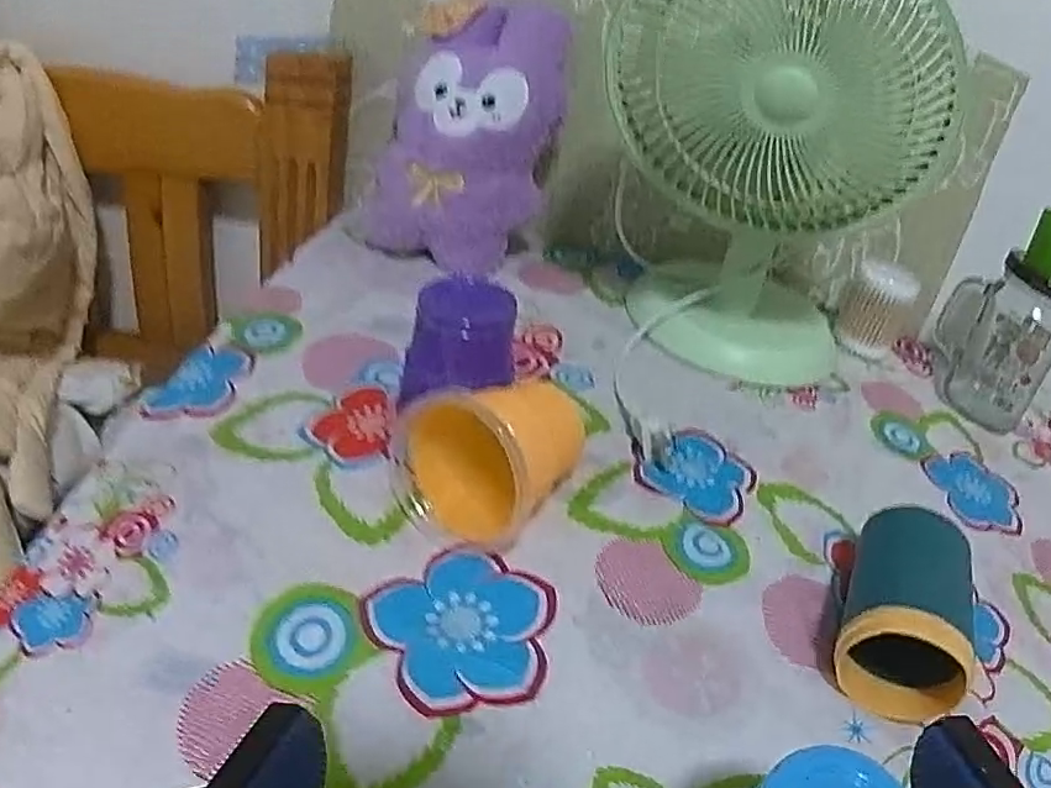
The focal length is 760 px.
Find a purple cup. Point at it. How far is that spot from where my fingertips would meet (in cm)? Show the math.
Where the fingertips would meet: pixel (610, 697), depth ≈ 13.1 cm
Purple cup: pixel (461, 332), depth ≈ 37.1 cm
Forward = object depth - fingertip depth = 37.1 - 13.1 = 24.0 cm
Right of the fingertips ≈ -7.5 cm
Down from the fingertips ≈ -11.8 cm
Straight-line distance = √(forward² + right² + down²) = √(24.0² + (-7.5)² + (-11.8)²) = 27.8 cm
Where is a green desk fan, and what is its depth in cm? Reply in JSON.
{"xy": [768, 134], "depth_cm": 39.2}
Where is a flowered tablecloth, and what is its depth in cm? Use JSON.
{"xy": [108, 749], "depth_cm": 23.6}
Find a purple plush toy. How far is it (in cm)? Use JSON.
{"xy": [467, 134], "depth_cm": 51.1}
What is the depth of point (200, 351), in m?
0.431
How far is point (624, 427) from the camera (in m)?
0.466
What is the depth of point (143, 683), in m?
0.263
